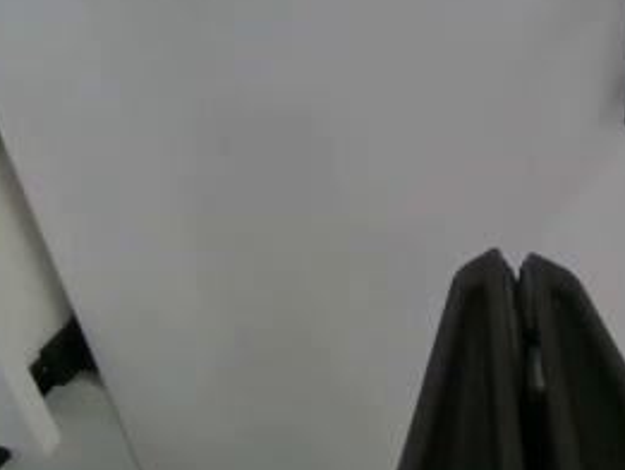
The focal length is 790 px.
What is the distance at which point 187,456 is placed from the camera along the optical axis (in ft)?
2.04

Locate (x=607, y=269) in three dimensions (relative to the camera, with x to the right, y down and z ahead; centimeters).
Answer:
(14.9, 1.7, 37.5)

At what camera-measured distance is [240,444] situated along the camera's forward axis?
0.58m

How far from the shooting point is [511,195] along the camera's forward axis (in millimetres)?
375

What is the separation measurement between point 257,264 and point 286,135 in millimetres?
93

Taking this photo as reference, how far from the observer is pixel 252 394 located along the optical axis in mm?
542

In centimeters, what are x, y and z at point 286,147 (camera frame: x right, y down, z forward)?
(-1.1, -4.4, 41.3)

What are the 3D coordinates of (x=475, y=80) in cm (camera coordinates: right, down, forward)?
(7.4, -7.0, 35.0)

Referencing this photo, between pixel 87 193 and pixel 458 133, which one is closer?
pixel 458 133

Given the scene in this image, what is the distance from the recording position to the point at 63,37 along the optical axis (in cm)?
43.0

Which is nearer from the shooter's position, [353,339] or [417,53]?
[417,53]

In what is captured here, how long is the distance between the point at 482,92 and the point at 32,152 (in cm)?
27.2

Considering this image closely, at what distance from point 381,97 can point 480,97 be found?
0.05 metres

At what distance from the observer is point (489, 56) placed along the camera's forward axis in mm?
341

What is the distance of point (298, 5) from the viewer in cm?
36.5

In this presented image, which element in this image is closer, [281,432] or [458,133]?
[458,133]

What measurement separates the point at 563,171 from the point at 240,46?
0.17 metres

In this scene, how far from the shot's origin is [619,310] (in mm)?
386

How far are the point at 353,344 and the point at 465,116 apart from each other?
17.3 centimetres

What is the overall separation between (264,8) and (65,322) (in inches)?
12.16

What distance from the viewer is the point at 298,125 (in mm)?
402
